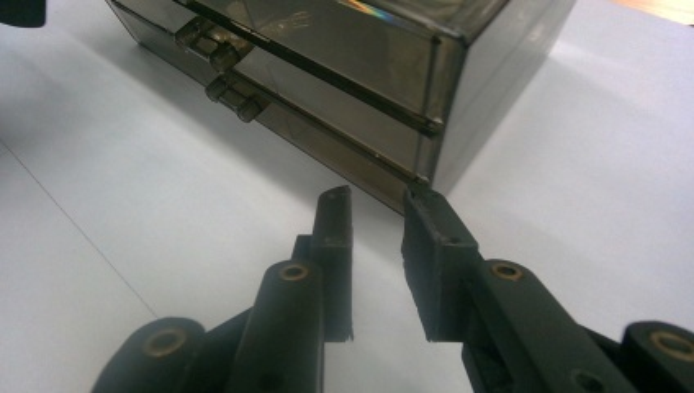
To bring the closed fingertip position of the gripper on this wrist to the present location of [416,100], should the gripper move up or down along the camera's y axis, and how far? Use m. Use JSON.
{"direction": "up", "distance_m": 0.034}

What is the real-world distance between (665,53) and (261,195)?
9.16 inches

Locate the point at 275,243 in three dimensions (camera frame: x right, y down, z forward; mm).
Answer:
(-33, 22, 169)

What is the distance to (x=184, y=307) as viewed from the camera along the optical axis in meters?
0.16

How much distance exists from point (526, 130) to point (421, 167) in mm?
91

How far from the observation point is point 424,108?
10.2 centimetres

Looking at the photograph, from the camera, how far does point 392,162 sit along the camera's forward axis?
138mm

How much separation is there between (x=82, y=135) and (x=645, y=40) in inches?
13.07

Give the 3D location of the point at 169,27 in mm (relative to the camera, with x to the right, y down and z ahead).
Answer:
(-94, -89, 187)

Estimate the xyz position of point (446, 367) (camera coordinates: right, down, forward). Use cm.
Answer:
(3.9, 6.7, 13.8)

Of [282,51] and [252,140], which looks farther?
[252,140]

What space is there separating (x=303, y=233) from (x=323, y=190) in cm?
2.4

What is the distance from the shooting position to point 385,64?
0.324ft

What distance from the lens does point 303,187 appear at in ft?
0.59

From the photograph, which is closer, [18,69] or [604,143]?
[604,143]

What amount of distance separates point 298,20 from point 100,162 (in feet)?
0.52

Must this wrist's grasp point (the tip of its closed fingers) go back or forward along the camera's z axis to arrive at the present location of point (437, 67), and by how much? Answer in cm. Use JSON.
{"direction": "back", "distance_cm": 2.5}

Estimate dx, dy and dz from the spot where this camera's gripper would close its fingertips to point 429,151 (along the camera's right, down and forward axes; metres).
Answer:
(0.018, -0.021, 0.002)

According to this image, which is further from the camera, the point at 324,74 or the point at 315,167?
the point at 315,167

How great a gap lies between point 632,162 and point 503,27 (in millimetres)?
125

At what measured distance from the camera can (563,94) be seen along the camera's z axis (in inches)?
7.47

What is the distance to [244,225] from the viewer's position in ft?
0.57

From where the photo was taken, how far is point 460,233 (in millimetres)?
78

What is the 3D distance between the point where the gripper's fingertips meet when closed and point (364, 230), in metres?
0.06

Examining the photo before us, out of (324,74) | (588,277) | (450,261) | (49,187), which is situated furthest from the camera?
(49,187)

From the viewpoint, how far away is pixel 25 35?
0.854ft

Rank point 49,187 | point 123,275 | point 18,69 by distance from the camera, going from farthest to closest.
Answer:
1. point 18,69
2. point 49,187
3. point 123,275
